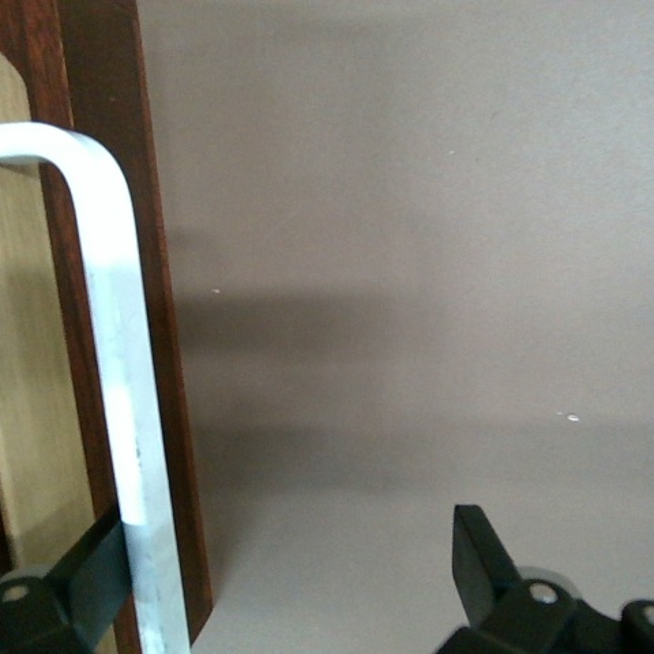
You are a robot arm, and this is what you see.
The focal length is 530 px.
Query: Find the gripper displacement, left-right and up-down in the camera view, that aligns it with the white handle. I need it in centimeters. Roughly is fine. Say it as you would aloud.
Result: four centimetres left; ten centimetres up
